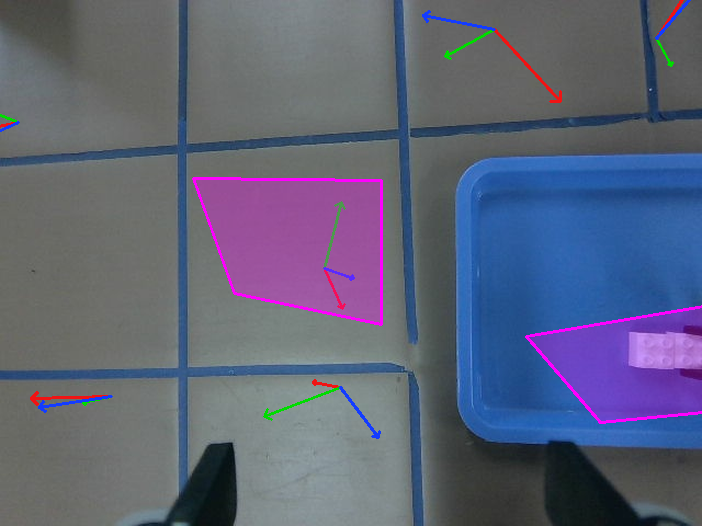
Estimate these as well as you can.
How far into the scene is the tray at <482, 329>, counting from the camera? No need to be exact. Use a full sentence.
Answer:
Seen from the camera, the tray at <482, 329> lies at a depth of 50 cm.
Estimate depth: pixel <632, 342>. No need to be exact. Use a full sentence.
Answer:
Measured from the camera, pixel <632, 342> is 47 cm away.
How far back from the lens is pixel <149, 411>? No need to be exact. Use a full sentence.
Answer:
The depth of pixel <149, 411> is 54 cm.
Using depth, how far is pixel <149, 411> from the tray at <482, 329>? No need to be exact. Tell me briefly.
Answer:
Straight-line distance, pixel <149, 411> to the tray at <482, 329>: 36 cm.
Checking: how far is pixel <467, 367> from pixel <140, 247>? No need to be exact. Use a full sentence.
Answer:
From pixel <467, 367> to pixel <140, 247> it is 37 cm.
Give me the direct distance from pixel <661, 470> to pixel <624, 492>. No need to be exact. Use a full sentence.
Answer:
The straight-line distance between pixel <661, 470> and pixel <624, 492> is 4 cm.
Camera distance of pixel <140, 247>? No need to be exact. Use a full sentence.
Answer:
Pixel <140, 247> is at a depth of 55 cm.
